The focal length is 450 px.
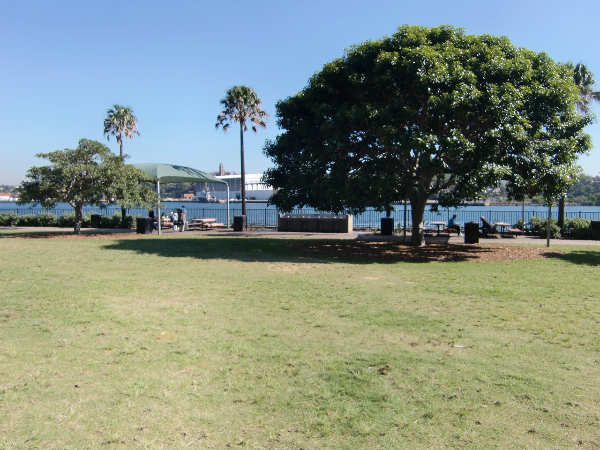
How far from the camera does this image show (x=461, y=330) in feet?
20.2

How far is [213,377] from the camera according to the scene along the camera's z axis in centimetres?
455

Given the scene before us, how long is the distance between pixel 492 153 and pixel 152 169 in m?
18.2

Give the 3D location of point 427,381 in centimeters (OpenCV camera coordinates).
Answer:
(127, 155, 448)

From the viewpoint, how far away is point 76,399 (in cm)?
403

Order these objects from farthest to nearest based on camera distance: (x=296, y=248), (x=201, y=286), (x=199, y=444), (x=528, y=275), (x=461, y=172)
(x=296, y=248) > (x=461, y=172) > (x=528, y=275) > (x=201, y=286) > (x=199, y=444)

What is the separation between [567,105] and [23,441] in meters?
15.7

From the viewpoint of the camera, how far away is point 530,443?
11.2ft

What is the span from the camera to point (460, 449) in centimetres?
335

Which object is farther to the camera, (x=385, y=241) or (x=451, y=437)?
(x=385, y=241)

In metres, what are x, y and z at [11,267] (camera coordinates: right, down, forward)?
(-7.04, 1.05, 11.04)

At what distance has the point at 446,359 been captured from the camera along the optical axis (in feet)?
16.6

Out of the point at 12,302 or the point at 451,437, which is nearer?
the point at 451,437

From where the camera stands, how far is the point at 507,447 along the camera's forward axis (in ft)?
11.0

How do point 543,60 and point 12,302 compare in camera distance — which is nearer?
point 12,302

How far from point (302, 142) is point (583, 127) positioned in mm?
9195

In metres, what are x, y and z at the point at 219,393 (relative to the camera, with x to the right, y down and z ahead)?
(-0.75, 1.57, 4.20)

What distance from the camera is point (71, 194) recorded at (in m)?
20.2

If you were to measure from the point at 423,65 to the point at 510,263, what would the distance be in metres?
6.06

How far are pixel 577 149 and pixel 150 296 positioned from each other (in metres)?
14.0

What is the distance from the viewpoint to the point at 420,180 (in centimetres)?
1498

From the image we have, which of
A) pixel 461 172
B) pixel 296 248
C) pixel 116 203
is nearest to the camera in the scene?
pixel 461 172

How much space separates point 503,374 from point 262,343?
8.92 feet
